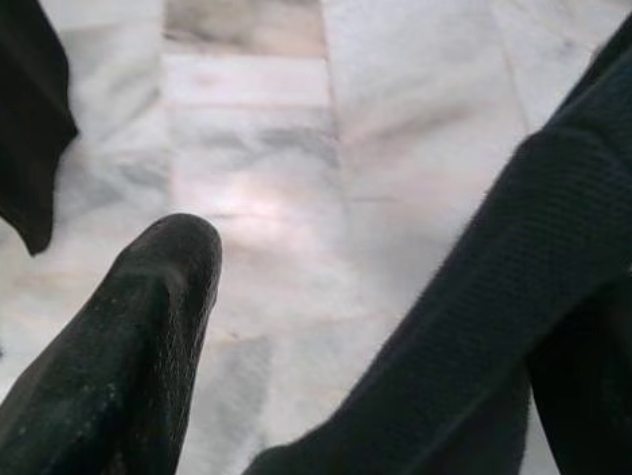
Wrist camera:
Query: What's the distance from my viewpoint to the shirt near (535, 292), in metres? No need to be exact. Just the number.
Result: 0.07
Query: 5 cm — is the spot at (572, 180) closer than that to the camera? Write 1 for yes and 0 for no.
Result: 0
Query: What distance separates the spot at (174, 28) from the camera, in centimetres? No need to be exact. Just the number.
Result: 108
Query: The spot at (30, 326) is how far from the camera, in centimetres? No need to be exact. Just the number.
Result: 84
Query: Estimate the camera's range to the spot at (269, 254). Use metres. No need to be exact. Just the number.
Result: 0.87
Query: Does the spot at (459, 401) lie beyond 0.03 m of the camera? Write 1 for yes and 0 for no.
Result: 1
